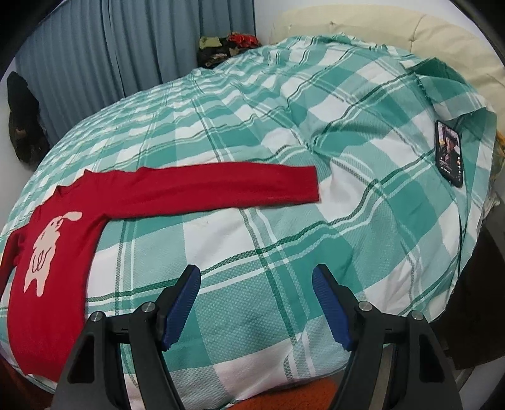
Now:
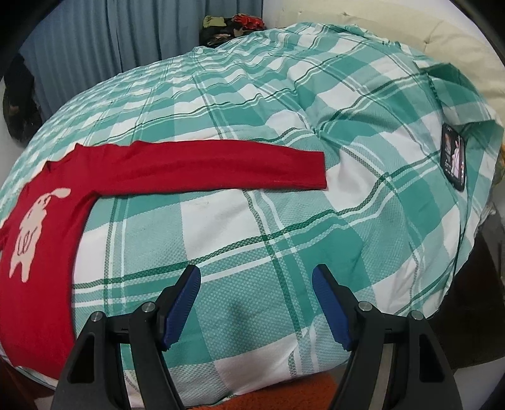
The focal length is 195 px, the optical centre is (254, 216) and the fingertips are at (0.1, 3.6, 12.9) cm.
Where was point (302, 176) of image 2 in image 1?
[295, 191]
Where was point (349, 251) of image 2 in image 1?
[339, 258]
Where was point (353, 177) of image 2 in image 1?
[344, 187]
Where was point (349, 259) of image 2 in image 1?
[339, 267]
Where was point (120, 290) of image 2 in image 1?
[129, 302]
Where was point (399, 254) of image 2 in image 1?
[390, 257]
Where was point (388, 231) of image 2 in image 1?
[378, 237]
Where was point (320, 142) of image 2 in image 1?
[312, 156]
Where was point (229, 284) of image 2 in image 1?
[226, 294]
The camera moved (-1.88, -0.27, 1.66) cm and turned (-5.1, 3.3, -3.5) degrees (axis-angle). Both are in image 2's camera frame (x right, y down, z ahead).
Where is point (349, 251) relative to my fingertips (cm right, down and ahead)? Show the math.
Same point in image 1: (339, 258)
Lens distortion: too large to triangulate
Estimated depth ≈ 17.1 cm
Right of the camera ≈ 9.2 cm
Down from the camera ≈ 3.3 cm
Offset = (right, down, depth) − fingertips = (9.2, 3.3, 17.1) − (0.1, 3.6, 12.9) = (9.1, -0.3, 4.2) cm
Between the fingers? no
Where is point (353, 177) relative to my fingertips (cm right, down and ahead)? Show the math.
Same point in image 1: (344, 187)
Lens distortion: too large to triangulate
Estimated depth ≈ 21.8 cm
Right of the camera ≈ 12.4 cm
Down from the camera ≈ -4.9 cm
Offset = (right, down, depth) − fingertips = (12.4, -4.9, 21.8) − (0.1, 3.6, 12.9) = (12.3, -8.5, 8.9) cm
Between the fingers? no
